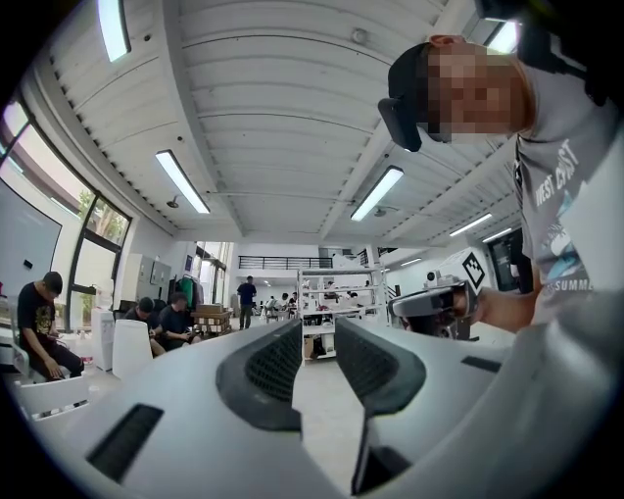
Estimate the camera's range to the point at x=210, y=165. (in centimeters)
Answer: Looks like 148.4 cm.
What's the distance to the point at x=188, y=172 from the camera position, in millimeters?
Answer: About 1600 mm from the camera.
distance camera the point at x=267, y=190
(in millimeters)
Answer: 2210 mm.
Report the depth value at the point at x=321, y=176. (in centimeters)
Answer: Somewhere near 198.8 cm.
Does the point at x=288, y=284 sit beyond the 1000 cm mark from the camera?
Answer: no
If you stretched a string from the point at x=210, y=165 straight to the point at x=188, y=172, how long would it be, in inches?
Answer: I get 19.6 in.
